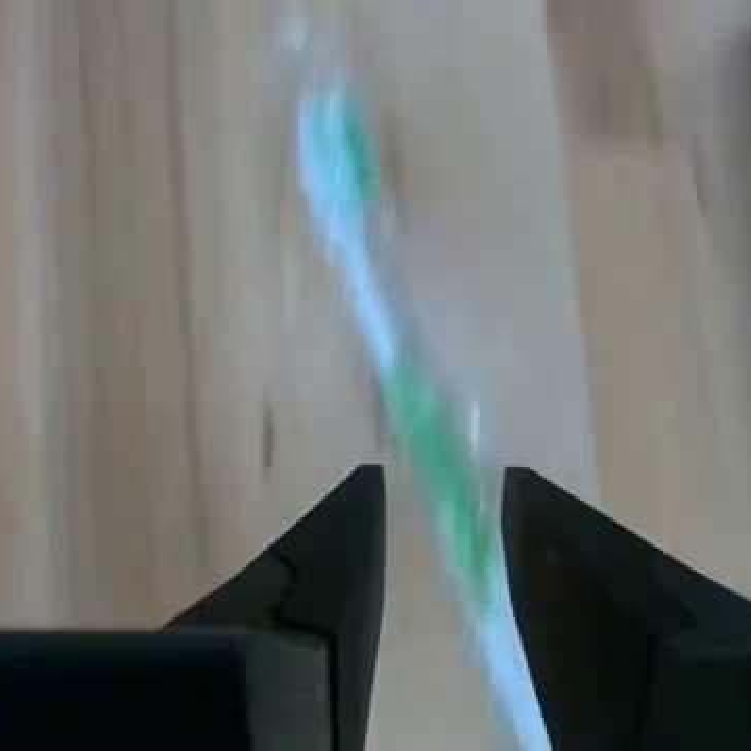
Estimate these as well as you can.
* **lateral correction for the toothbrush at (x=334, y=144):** left
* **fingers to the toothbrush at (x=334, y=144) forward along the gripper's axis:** 3.1 in
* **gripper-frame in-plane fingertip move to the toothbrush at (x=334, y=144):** left by 0.9 in and up by 2.0 in
